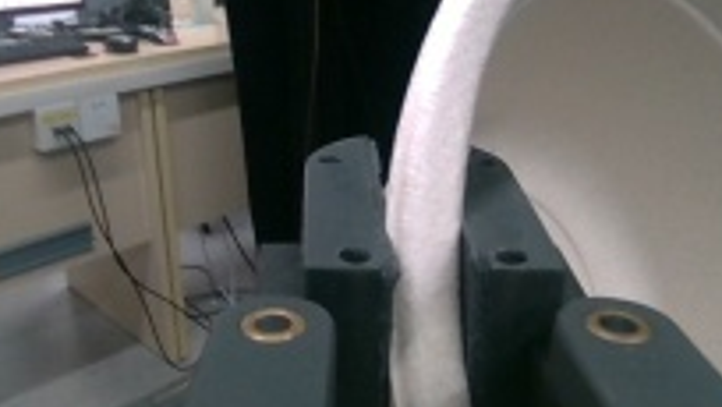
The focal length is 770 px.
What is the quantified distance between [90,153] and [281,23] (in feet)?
1.526

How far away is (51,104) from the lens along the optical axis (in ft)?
4.578

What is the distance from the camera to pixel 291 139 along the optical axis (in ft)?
4.877

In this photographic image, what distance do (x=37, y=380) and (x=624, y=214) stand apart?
1763 millimetres

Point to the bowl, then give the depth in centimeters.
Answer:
(635, 178), 19.3 centimeters

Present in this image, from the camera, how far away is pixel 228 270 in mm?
2130

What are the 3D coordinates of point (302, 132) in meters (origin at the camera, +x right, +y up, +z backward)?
(-0.114, 0.137, -1.463)

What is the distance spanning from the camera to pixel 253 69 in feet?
4.564

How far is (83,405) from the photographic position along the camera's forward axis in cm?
163.2

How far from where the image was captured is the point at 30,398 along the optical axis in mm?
1650

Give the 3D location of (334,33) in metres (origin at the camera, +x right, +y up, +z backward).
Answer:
(-0.051, 0.317, -1.410)

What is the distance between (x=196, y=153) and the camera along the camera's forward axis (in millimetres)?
1660

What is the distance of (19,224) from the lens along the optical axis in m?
1.429

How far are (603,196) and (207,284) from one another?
1.929m
